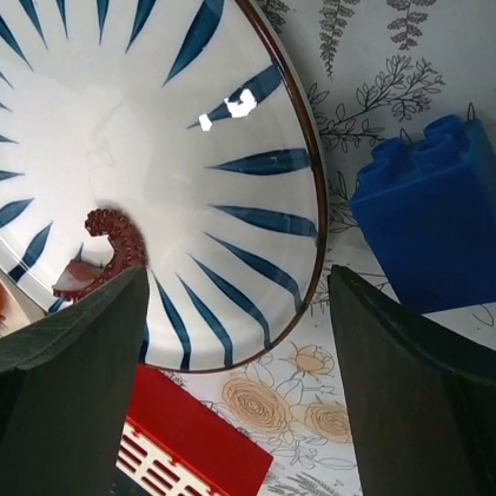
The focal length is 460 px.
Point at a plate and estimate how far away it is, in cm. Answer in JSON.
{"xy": [104, 71], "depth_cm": 17.0}
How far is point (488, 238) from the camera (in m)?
0.11
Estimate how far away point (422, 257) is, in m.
0.12
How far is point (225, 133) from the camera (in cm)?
15.7
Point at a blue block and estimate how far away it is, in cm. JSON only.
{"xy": [434, 206], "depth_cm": 11.0}
